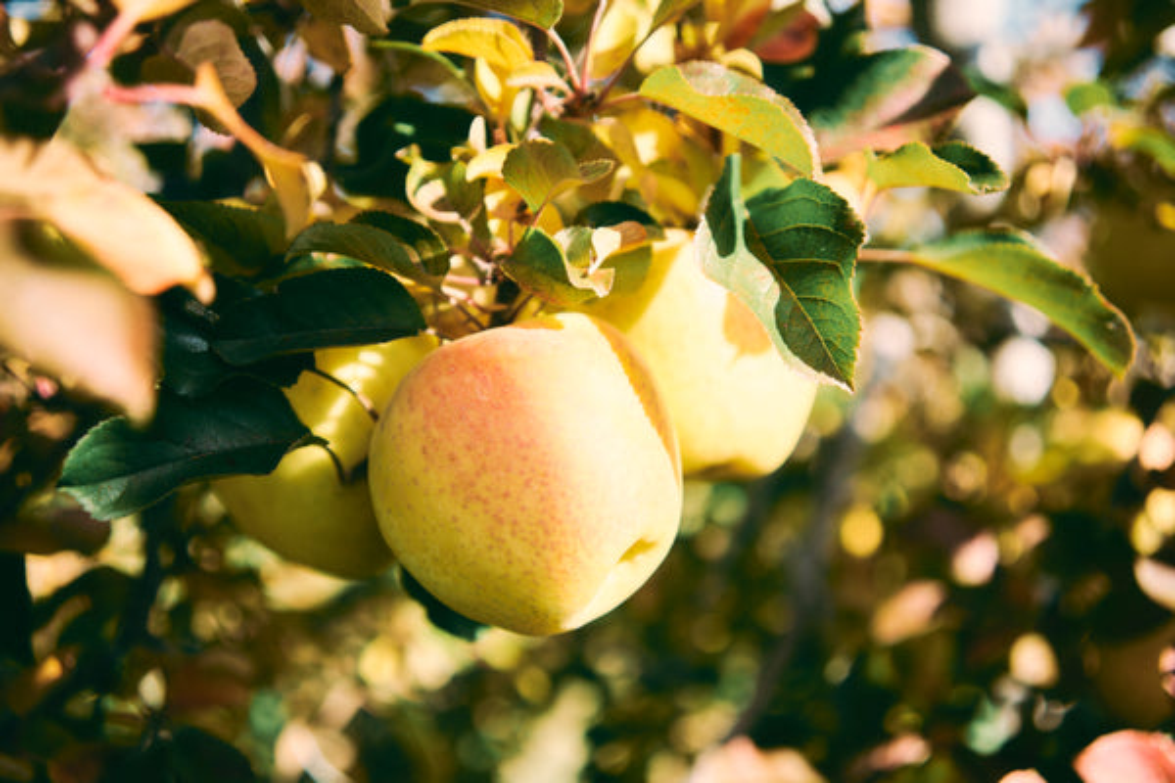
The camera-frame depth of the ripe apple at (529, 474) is 24.6cm.
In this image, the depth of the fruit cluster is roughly 24.7cm.
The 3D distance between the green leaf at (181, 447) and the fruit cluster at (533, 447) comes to 8.4cm.
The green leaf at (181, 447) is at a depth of 25.0cm.
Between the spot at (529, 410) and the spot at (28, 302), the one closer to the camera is the spot at (28, 302).
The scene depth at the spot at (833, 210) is 24.5cm.
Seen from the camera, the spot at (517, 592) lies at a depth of 25.2cm.
